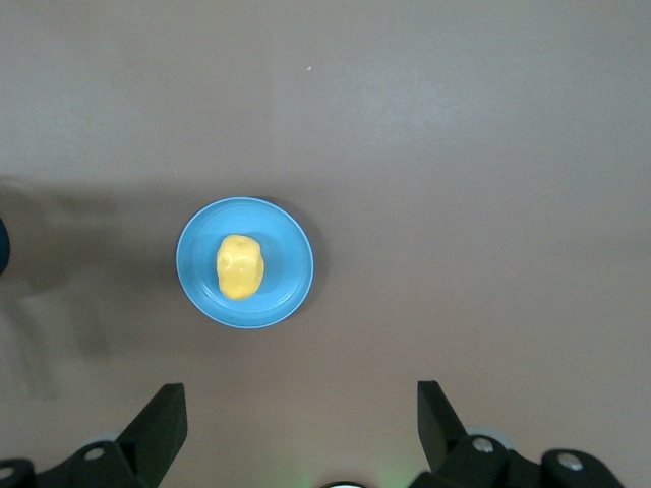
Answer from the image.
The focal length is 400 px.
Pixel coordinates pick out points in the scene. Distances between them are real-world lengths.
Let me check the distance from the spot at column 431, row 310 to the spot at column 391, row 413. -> 0.194 metres.
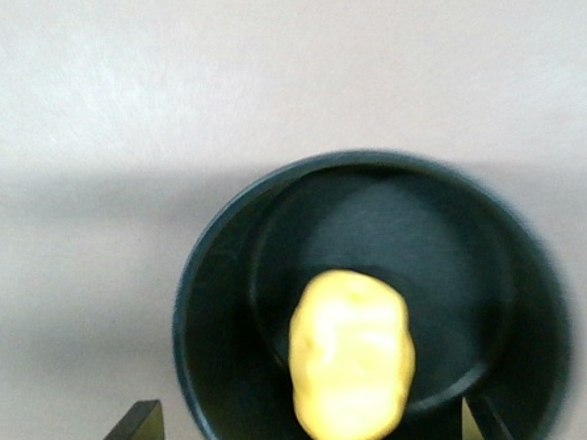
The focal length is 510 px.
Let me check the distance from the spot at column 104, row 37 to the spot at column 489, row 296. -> 0.262 metres.
